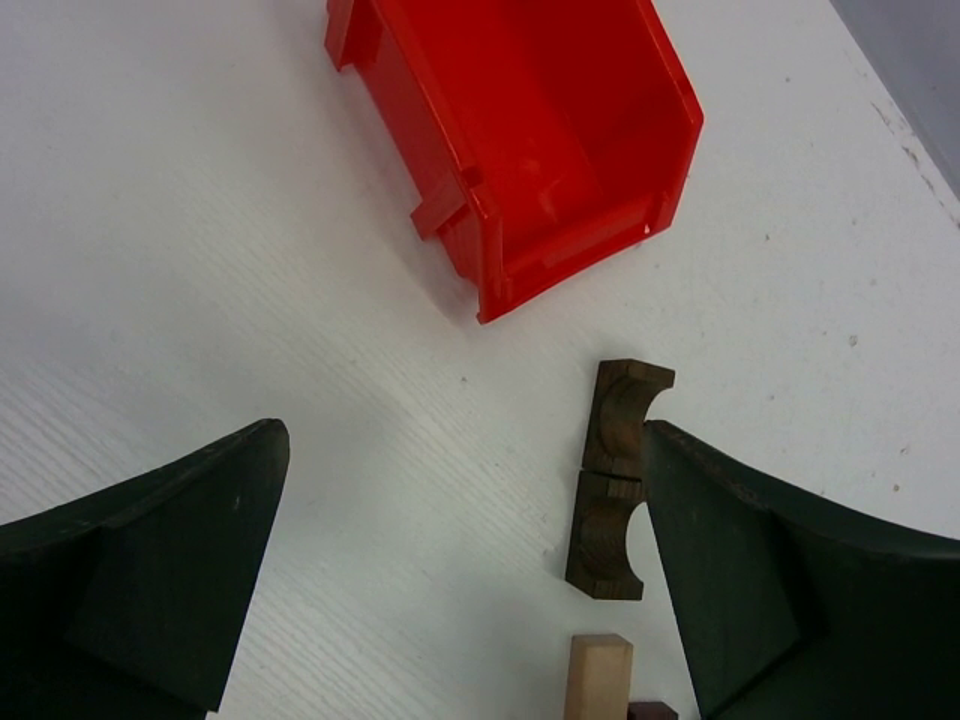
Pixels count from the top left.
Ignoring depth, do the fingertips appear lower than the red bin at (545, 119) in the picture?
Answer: yes
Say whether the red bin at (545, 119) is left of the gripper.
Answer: no
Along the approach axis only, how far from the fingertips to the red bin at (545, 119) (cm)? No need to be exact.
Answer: 23 cm
